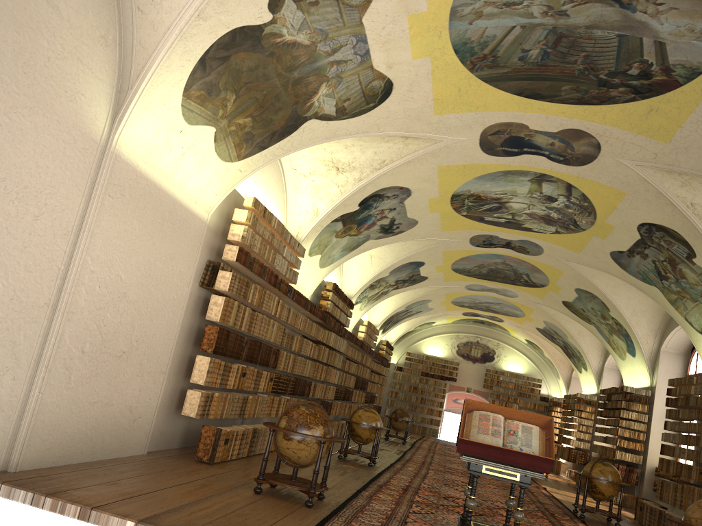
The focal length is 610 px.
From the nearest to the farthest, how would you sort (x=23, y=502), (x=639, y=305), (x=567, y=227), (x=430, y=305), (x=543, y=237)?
1. (x=23, y=502)
2. (x=567, y=227)
3. (x=543, y=237)
4. (x=639, y=305)
5. (x=430, y=305)

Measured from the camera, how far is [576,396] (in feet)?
94.3

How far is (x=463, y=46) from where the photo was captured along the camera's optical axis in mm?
9580

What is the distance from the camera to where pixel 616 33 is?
8752 mm

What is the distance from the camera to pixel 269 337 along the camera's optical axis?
1347 centimetres

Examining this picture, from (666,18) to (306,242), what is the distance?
9.44 metres

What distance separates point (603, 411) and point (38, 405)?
67.5 ft

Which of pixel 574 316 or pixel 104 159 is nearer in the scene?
pixel 104 159

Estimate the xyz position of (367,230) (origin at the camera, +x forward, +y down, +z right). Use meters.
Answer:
(17.45, -1.28, 0.46)

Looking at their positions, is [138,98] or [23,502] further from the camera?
[138,98]

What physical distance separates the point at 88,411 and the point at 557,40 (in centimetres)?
867

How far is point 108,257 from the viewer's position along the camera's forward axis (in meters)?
8.06

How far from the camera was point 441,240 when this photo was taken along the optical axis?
67.1 feet

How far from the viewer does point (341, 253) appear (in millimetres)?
17970

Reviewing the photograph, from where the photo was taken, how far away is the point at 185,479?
8.73 meters

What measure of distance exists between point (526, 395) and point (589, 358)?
947 centimetres

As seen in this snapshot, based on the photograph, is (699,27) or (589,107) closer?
(699,27)

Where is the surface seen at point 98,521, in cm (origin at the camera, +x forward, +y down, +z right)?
(620, 252, -258)

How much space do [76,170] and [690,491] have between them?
45.9 ft

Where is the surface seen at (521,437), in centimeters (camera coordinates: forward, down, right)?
(823, 220, 231)

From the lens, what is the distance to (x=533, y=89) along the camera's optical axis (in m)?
10.7

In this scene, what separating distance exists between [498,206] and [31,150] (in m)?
12.7

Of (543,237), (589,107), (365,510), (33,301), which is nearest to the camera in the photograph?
(33,301)
